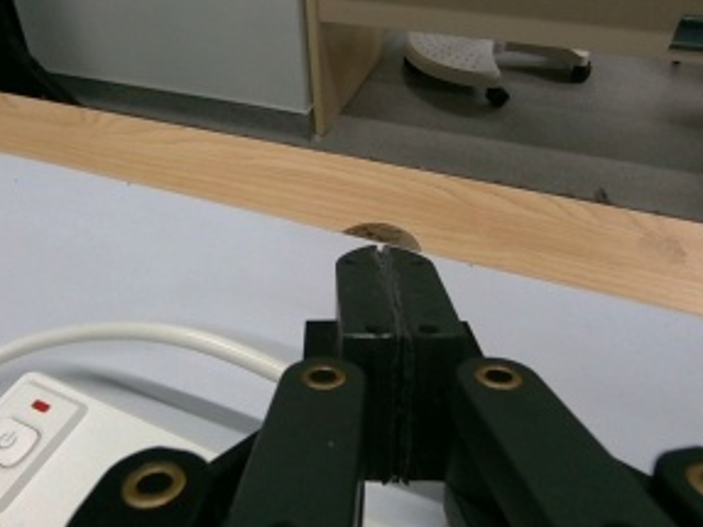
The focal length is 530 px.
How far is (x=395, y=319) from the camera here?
85 mm

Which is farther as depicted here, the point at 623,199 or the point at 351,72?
the point at 351,72

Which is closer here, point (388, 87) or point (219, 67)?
point (219, 67)

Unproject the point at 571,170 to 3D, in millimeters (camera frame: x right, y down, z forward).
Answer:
(593, -251, 1446)

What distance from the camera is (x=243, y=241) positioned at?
274 mm

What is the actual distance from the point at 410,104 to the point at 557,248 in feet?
4.947

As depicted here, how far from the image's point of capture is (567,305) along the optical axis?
24.2 cm

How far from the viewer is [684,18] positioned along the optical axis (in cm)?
110.8

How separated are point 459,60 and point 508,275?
5.368ft

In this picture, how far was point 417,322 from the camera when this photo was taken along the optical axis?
8.4 cm

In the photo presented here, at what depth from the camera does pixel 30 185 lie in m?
0.311

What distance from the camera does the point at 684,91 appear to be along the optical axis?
1.770 metres

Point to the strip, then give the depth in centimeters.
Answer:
(60, 479), 15.8 centimeters

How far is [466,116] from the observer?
1662mm

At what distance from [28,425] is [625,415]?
211 millimetres

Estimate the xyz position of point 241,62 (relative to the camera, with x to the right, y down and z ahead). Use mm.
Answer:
(-299, -546, 1427)

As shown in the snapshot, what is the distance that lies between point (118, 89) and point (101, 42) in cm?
15.3

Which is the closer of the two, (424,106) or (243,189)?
(243,189)
